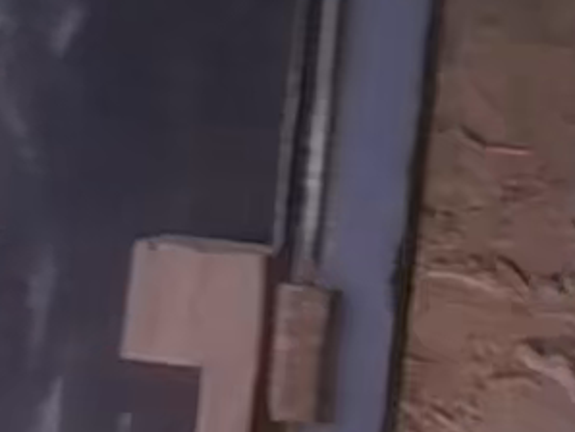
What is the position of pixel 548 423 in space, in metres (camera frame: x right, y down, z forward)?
(0.292, 0.232, 1.365)

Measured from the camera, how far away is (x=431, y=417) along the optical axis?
1.382m

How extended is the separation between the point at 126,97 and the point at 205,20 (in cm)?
5.7

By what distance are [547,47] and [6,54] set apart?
2.699 ft

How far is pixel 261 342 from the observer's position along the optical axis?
0.553m

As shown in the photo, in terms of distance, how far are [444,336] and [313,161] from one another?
859mm

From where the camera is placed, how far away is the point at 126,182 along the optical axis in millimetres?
637

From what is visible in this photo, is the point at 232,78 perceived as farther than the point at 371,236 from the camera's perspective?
Yes

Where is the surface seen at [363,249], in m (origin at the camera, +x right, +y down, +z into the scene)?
(0.034, 0.015, 0.541)

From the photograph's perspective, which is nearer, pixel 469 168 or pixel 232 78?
pixel 232 78

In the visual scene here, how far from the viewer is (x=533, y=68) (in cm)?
134.5

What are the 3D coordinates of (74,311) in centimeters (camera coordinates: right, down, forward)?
(-11.0, 4.9, 64.8)

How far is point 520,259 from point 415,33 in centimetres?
86.1

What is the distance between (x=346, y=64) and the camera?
543mm

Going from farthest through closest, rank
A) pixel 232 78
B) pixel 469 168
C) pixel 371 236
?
pixel 469 168, pixel 232 78, pixel 371 236

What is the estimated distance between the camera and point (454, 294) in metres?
1.370

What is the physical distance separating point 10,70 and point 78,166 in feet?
0.201

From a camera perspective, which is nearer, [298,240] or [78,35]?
[298,240]

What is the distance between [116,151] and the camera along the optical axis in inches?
25.09

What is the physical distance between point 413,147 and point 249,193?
118mm

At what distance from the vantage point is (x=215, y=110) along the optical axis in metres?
0.626

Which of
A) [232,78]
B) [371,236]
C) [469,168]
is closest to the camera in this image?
[371,236]

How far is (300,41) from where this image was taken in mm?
546
